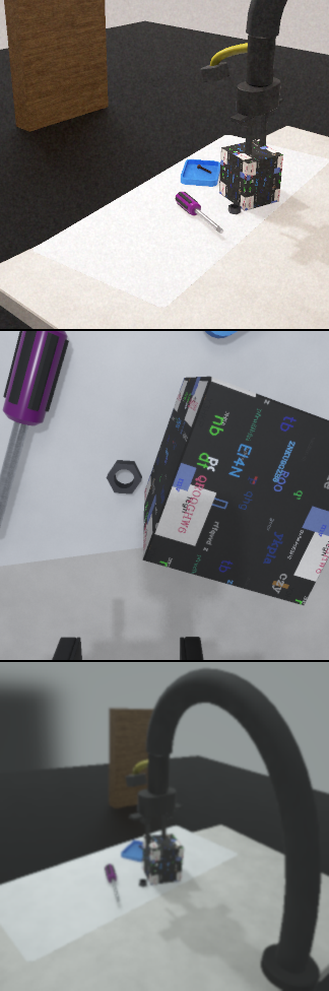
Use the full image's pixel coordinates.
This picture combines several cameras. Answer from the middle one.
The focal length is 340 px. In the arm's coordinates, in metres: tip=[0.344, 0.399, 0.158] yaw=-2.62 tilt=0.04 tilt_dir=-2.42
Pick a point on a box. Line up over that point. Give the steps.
Box: at (252, 490)
Where the gripper would land: (138, 512)
Error right in the image: about 0.048 m
Error up in the image: about 0.045 m
Image right, in the arm's axes = (cos(yaw), sin(yaw)) = (cos(-2.62), sin(-2.62)) = (-0.867, -0.498)
Image up, in the arm's axes = (-sin(yaw), cos(yaw)) = (0.498, -0.867)
Move = error right * image right + error up * image up = 0.048 * (-0.867, -0.498) + 0.045 * (0.498, -0.867) = (-0.019, -0.063) m
New position = tip + move = (0.344, 0.399) + (-0.019, -0.063) = (0.325, 0.336) m
Length of the move = sqrt((-0.019)^2 + (-0.063)^2) = 0.066 m
Lined up before the move (within 0.02 m)? 0.066 >= 0.02, so no
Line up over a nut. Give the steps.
Nut: at (120, 485)
Where the gripper would land: (138, 512)
Error right in the image: about -0.011 m
Error up in the image: about 0.021 m
Image right, in the arm's axes = (cos(yaw), sin(yaw)) = (cos(-2.62), sin(-2.62)) = (-0.867, -0.498)
Image up, in the arm's axes = (-sin(yaw), cos(yaw)) = (0.498, -0.867)
Move = error right * image right + error up * image up = -0.011 * (-0.867, -0.498) + 0.021 * (0.498, -0.867) = (0.020, -0.013) m
New position = tip + move = (0.344, 0.399) + (0.020, -0.013) = (0.364, 0.386) m
Length of the move = sqrt(0.020^2 + (-0.013)^2) = 0.024 m
Lined up before the move (within 0.02 m)? 0.024 >= 0.02, so no
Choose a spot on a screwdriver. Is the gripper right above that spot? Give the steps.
Screwdriver: at (26, 399)
Where the gripper would land: (138, 512)
Error right in the image: about -0.059 m
Error up in the image: about 0.076 m
Image right, in the arm's axes = (cos(yaw), sin(yaw)) = (cos(-2.62), sin(-2.62)) = (-0.867, -0.498)
Image up, in the arm's axes = (-sin(yaw), cos(yaw)) = (0.498, -0.867)
Move = error right * image right + error up * image up = -0.059 * (-0.867, -0.498) + 0.076 * (0.498, -0.867) = (0.089, -0.037) m
New position = tip + move = (0.344, 0.399) + (0.089, -0.037) = (0.433, 0.362) m
Length of the move = sqrt(0.089^2 + (-0.037)^2) = 0.096 m
Lined up (within 0.02 m)? 0.096 >= 0.02, so no
